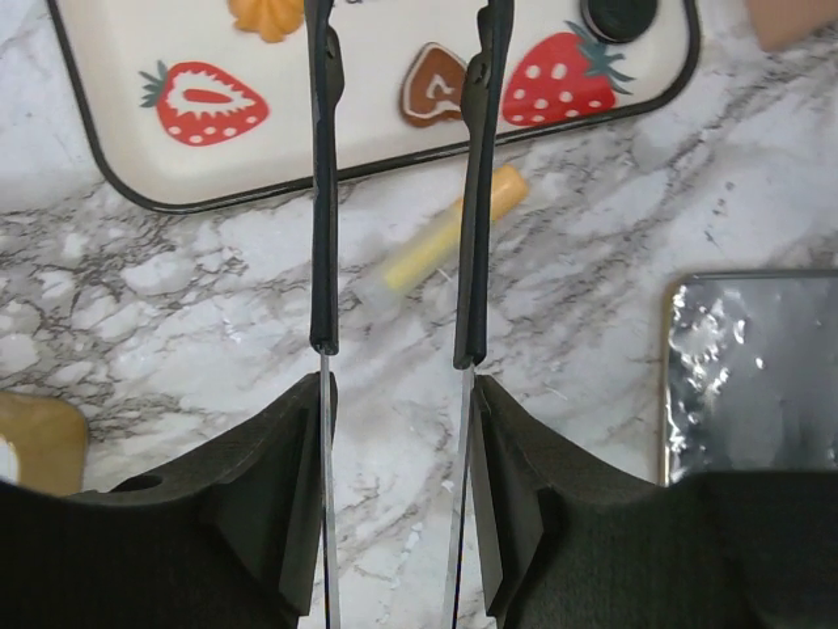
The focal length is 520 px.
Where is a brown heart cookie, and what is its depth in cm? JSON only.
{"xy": [432, 91], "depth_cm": 29.2}
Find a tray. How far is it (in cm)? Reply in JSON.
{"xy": [249, 81], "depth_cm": 28.8}
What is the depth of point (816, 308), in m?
0.34
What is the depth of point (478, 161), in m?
0.14
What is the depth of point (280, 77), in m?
0.29
